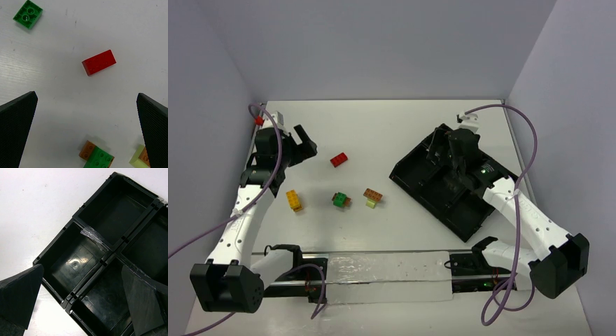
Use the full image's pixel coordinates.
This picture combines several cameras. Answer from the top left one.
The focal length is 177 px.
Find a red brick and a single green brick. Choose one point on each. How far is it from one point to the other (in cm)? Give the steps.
Red brick: pixel (99, 62), depth ~ 35.5 cm
Single green brick: pixel (28, 14), depth ~ 31.6 cm
Gap across the image ~ 15.4 cm
Depth gap = 35.5 - 31.6 = 3.9 cm
Total distance = sqrt(gap across the image**2 + depth gap**2) = sqrt(15.4**2 + 3.9**2) = 15.9 cm
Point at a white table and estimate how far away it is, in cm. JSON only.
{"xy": [152, 23], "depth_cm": 43.8}
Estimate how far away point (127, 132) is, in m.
0.383
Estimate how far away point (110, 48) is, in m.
0.390
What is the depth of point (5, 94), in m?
0.309
